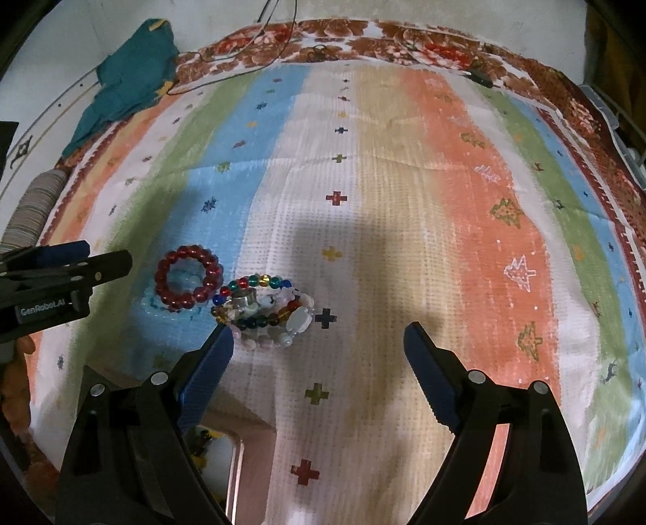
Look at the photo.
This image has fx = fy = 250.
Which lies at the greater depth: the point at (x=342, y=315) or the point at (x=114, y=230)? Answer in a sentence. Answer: Of the point at (x=342, y=315) and the point at (x=114, y=230), the one with the larger depth is the point at (x=114, y=230).
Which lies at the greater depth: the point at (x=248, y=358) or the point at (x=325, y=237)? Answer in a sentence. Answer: Of the point at (x=248, y=358) and the point at (x=325, y=237), the one with the larger depth is the point at (x=325, y=237).
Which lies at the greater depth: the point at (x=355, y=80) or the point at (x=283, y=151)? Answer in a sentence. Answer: Of the point at (x=355, y=80) and the point at (x=283, y=151), the one with the larger depth is the point at (x=355, y=80).
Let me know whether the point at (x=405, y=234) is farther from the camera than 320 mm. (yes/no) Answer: no
